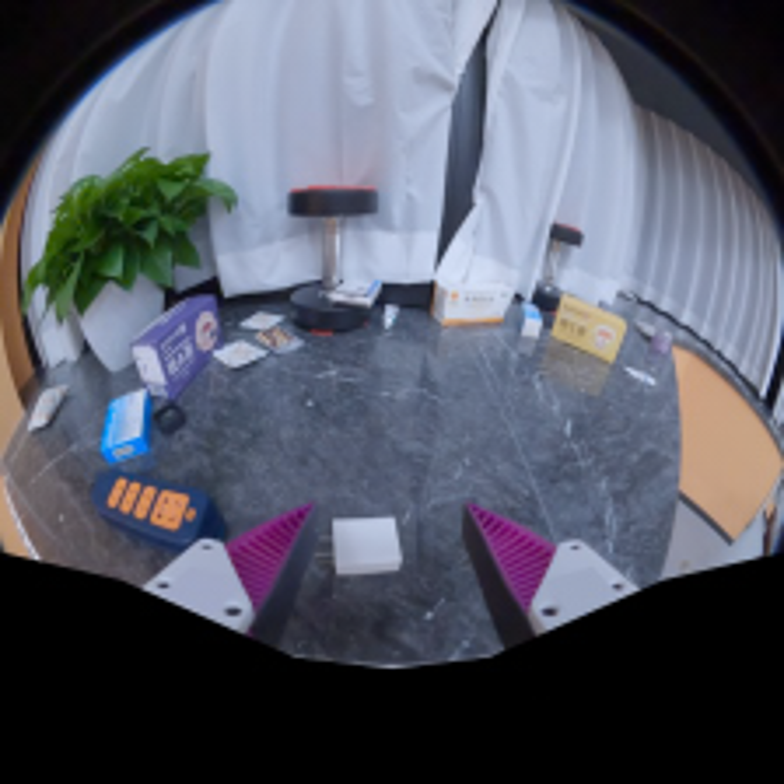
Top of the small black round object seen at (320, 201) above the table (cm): 26
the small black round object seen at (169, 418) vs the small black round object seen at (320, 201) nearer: small black round object seen at (169, 418)
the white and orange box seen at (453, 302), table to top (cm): 7
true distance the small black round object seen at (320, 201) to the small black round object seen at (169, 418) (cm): 40
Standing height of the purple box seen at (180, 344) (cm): 10
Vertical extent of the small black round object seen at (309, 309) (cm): 5
